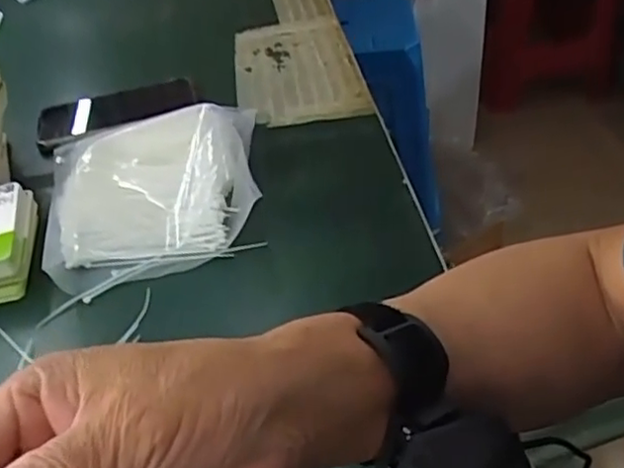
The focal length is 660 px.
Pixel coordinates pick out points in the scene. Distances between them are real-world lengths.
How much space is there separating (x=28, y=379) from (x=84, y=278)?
0.27m

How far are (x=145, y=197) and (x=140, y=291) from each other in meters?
0.08

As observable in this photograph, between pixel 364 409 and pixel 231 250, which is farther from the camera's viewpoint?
pixel 231 250

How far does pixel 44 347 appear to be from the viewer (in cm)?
47.2

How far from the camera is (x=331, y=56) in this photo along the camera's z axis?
2.340 ft

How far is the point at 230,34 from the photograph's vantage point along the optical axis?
816mm

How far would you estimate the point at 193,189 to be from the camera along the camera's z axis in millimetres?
524

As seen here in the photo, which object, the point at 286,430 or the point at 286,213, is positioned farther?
the point at 286,213

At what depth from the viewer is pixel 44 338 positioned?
1.551 feet

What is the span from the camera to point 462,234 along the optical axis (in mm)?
1467

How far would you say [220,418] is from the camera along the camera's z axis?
0.23 meters

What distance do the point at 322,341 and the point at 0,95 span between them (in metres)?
0.43

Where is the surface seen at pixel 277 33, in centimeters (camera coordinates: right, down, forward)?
(-4.2, -23.7, 78.8)

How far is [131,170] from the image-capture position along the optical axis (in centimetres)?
54.3

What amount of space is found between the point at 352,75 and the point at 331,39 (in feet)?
0.31

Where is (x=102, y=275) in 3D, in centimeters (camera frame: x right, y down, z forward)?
(-16.0, 3.2, 49.5)

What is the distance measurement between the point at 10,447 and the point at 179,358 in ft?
0.21

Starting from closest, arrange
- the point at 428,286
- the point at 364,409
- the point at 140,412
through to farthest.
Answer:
the point at 140,412 → the point at 364,409 → the point at 428,286

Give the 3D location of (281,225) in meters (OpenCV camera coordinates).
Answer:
(-0.024, -0.007, 0.499)

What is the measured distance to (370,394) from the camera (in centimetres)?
28.2

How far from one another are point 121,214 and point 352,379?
29.6 cm

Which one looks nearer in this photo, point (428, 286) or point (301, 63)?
point (428, 286)

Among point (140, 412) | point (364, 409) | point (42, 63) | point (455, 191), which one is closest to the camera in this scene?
point (140, 412)
